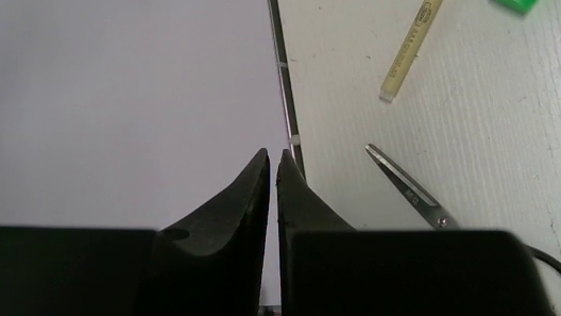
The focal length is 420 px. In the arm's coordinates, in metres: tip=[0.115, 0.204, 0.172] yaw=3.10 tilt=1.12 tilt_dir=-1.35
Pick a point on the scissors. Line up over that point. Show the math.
Scissors: at (426, 205)
Spot straight below the gripper: (394, 171)
Gap right in the image ≈ 0.020 m
Gap up in the image ≈ -0.023 m
Image right, in the arm's axes = (cos(yaw), sin(yaw)) = (cos(3.10), sin(3.10)) = (-0.999, 0.042)
Image up, in the arm's axes = (-sin(yaw), cos(yaw)) = (-0.042, -0.999)
Move = gap right × image right + gap up × image up = 0.020 × (-0.999, 0.042) + (-0.023) × (-0.042, -0.999) = (-0.019, 0.024) m
New position = tip + move = (0.115, 0.204) + (-0.019, 0.024) = (0.096, 0.228) m
Distance to move = √((-0.019)² + 0.024²) = 0.031 m
Lined up before the move (within 0.02 m)? 0.031 ≥ 0.02, so no
